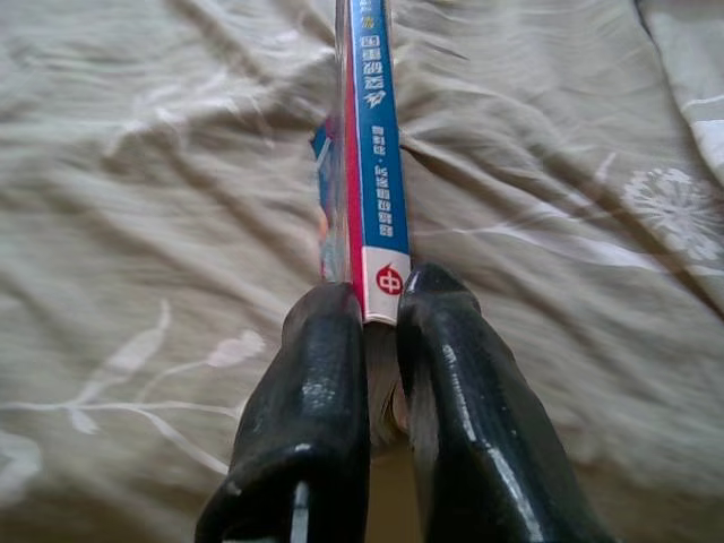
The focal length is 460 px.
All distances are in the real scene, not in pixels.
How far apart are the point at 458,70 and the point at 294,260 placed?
177mm

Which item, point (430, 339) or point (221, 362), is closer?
point (430, 339)

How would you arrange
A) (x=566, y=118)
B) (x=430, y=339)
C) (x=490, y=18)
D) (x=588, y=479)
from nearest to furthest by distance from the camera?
(x=430, y=339), (x=588, y=479), (x=566, y=118), (x=490, y=18)

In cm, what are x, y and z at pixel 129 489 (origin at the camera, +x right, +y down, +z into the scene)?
(-11.5, 11.2, 22.9)

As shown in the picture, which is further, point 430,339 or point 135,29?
point 135,29

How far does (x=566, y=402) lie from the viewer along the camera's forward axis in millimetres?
217

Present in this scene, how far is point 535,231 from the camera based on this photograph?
25.9 centimetres

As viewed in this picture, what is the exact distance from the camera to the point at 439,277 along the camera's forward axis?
0.095 metres

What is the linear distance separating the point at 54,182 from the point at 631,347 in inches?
14.81

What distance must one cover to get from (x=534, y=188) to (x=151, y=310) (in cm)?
23.9

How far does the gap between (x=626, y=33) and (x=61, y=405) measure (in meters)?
0.427

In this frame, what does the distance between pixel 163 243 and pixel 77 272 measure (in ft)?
0.189

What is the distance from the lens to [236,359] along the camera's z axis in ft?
0.807

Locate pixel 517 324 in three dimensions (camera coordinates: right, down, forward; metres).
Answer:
(0.084, 0.029, 0.237)

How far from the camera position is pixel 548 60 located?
0.311m

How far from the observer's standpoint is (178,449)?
231mm

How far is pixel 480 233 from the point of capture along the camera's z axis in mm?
261

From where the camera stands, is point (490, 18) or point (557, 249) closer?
point (557, 249)

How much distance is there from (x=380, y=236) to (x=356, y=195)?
0.047ft

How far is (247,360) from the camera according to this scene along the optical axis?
0.245 m

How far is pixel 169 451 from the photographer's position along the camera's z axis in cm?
23.1

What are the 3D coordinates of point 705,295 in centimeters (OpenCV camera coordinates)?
(17.1, 1.3, 22.1)

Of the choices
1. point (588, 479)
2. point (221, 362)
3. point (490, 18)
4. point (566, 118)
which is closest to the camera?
point (588, 479)
